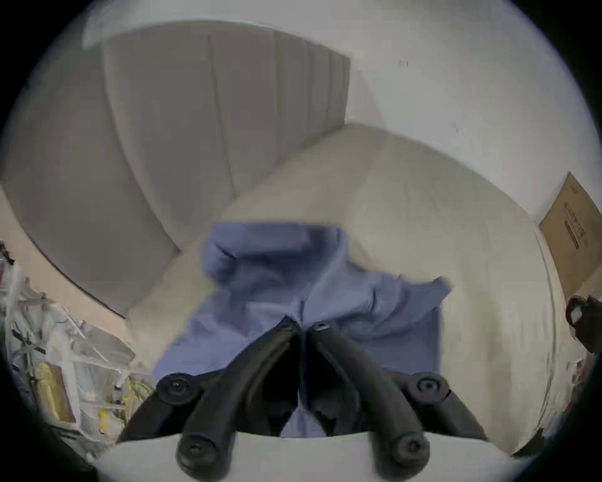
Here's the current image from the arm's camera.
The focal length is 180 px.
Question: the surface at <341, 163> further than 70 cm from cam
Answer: No

